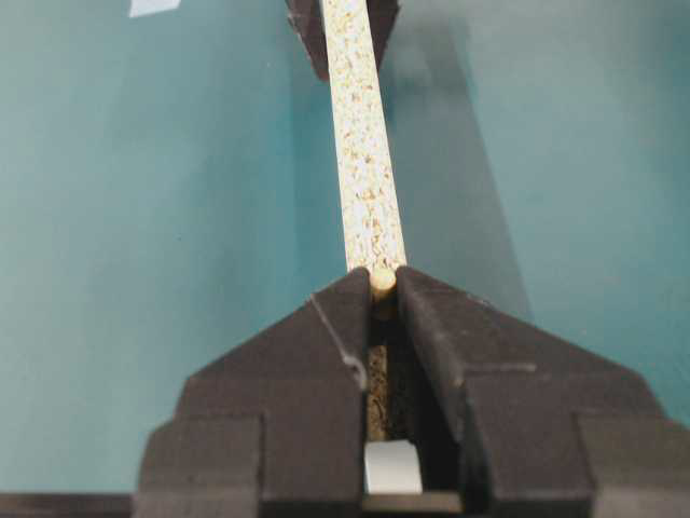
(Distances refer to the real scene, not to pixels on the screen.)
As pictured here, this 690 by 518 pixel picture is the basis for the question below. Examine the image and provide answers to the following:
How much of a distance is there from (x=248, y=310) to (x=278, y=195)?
0.045 meters

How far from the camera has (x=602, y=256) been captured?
0.213 metres

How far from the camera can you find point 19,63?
28.7 cm

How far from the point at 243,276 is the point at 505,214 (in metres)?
0.086

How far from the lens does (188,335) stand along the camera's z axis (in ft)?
0.707

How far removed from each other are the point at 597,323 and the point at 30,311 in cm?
17.6

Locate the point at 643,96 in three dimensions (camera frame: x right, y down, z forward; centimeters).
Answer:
(10.6, -6.0, 24.6)

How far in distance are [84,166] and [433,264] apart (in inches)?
5.22

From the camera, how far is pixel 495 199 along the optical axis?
228 millimetres

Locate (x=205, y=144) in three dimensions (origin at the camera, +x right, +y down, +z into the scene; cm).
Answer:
(-4.9, -4.5, 25.5)

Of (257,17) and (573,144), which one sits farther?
(257,17)

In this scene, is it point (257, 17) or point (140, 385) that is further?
point (257, 17)

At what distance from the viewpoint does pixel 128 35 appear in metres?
0.289

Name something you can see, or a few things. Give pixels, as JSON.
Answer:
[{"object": "rod", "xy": [382, 283]}]

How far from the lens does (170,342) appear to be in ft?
0.705

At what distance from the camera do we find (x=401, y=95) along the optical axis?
25.5cm

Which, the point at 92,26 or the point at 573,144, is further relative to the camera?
the point at 92,26

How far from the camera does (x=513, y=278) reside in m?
0.214
